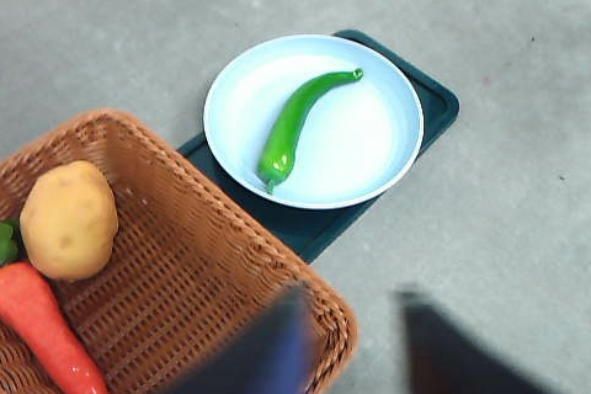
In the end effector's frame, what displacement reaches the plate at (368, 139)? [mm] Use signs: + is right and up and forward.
15, -72, 404
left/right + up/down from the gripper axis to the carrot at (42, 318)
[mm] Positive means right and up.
-211, -144
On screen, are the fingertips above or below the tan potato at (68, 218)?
Below.
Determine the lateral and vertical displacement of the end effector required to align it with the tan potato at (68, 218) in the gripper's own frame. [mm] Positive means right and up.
-200, -86
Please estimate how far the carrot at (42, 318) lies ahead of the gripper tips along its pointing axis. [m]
0.212
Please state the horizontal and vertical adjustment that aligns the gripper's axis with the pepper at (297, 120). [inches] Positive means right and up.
-2.0, -2.0
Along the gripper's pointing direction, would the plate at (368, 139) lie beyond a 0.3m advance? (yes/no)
Yes.
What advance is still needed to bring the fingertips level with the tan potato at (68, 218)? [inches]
9.8
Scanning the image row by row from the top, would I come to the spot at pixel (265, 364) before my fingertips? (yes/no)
No.
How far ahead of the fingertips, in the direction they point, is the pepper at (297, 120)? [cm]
39.3
